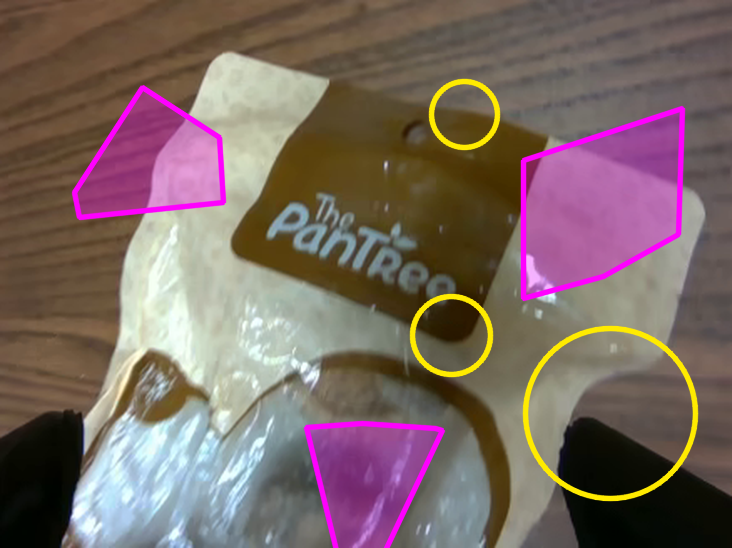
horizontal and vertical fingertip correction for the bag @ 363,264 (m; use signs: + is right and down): [0.010, -0.009]
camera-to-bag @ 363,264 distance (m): 0.139
